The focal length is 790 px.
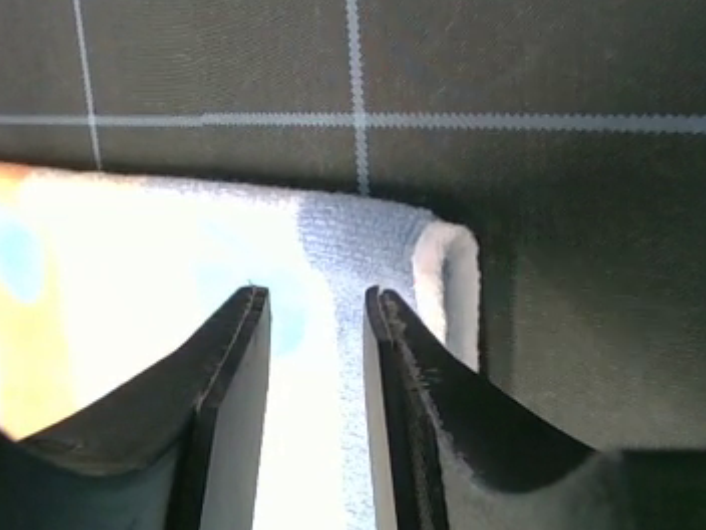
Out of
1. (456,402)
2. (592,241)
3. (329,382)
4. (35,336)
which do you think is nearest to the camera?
(456,402)

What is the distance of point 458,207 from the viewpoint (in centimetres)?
16.6

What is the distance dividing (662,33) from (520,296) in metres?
0.058

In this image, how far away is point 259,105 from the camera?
19.5 centimetres

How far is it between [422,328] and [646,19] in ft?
0.213

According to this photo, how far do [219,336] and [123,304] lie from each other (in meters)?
0.143

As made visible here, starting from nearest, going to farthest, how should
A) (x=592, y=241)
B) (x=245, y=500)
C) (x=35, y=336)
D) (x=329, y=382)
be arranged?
(x=245, y=500) → (x=592, y=241) → (x=329, y=382) → (x=35, y=336)

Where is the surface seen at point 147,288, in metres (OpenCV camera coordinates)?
(-0.062, 0.007, 0.235)

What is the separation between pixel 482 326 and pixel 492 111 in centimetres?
4.6

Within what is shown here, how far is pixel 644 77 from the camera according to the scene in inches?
5.29

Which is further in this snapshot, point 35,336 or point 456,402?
point 35,336

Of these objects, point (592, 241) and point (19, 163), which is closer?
point (592, 241)

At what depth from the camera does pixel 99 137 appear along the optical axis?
0.801 ft

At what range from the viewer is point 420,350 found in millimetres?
112

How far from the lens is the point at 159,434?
0.078 m

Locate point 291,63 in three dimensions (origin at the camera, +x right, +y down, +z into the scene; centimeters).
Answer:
(-1.5, -4.8, 18.5)

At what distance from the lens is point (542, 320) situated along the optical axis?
16.0 cm

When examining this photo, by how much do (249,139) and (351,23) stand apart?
0.045 meters

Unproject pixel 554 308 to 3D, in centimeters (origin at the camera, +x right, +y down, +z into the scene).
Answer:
(4.0, 0.8, 15.8)

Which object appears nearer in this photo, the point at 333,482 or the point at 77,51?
the point at 333,482

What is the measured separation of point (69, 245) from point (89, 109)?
0.046 meters

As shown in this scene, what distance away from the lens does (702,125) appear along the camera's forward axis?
0.131 metres

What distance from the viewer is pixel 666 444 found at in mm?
151
